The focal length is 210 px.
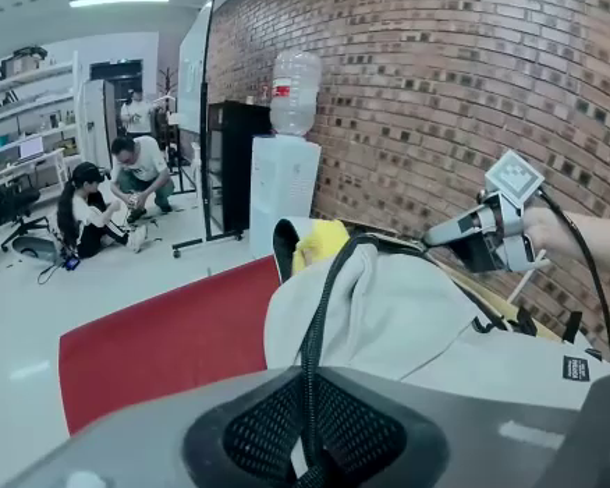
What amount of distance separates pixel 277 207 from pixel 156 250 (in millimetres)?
1078

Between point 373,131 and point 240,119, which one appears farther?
point 240,119

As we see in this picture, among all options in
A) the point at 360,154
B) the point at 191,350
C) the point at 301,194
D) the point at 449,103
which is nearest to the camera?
the point at 191,350

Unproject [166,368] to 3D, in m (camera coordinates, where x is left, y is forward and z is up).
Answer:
(0.130, 0.154, -0.114)

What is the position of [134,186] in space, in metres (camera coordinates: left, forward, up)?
(1.537, 1.585, 0.556)

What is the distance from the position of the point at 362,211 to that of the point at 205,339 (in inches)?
44.18

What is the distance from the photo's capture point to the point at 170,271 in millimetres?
1287

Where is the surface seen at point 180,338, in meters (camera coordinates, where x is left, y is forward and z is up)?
(0.128, 0.182, -0.094)

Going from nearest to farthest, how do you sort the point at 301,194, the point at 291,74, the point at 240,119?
the point at 291,74
the point at 301,194
the point at 240,119

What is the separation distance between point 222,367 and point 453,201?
101.1 cm

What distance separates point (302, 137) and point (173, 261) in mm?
1209

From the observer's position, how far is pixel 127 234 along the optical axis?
1338 millimetres

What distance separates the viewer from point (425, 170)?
868 mm

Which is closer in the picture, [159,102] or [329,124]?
[329,124]

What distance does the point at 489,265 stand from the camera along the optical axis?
0.264m

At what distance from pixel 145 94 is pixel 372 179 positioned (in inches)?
168.20

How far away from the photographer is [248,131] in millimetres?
1422

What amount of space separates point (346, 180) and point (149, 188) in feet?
5.246

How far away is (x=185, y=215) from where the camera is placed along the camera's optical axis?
6.477 feet

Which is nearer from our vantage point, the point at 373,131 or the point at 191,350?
the point at 191,350

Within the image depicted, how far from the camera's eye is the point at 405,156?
3.011ft

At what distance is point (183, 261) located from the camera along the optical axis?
139.1 cm

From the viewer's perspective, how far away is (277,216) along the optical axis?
3.893 feet
